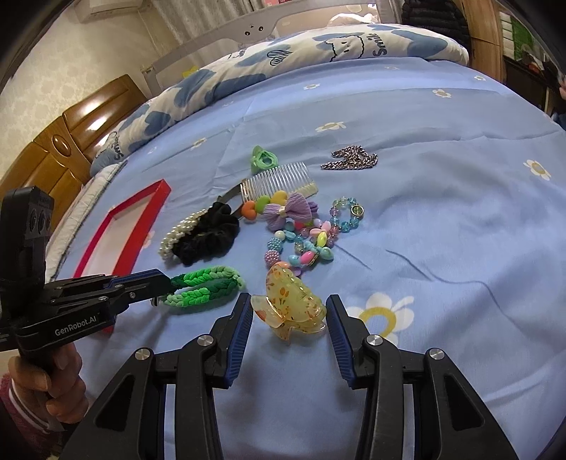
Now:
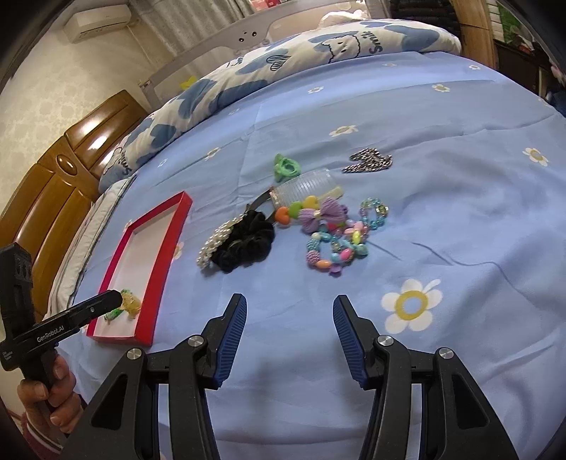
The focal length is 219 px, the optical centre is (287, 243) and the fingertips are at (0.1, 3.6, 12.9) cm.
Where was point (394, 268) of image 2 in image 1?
[362, 278]
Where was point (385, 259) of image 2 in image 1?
[352, 266]
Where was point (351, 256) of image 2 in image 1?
[313, 260]
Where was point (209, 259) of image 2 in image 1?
[170, 250]
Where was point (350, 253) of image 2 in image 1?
[312, 257]
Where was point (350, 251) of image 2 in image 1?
[313, 254]
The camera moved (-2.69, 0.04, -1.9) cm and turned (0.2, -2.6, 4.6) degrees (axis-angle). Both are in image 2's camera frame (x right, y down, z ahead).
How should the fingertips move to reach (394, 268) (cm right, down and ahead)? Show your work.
Same point in image 1: (362, 278)
Lens distortion: too large to triangulate
Estimated depth ≈ 16.2 cm
Right of the camera ≈ 8.7 cm
Down from the camera ≈ 2.0 cm
From the fingertips = (right, down, depth) − fingertips = (8.7, 2.0, 16.2) − (0.1, 3.6, 12.9) = (8.6, -1.6, 3.3) cm
Would the fingertips close on that exact spot? no
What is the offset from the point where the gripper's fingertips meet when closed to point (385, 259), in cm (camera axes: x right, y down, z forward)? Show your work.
Same point in image 1: (352, 266)
Lens distortion: too large to triangulate
Estimated depth ≈ 17.1 cm
Right of the camera ≈ 8.2 cm
Down from the camera ≈ 1.3 cm
From the fingertips = (right, down, depth) − fingertips = (8.2, 1.3, 17.1) − (0.1, 3.6, 12.9) = (8.1, -2.3, 4.2) cm
Would the fingertips close on that exact spot? no
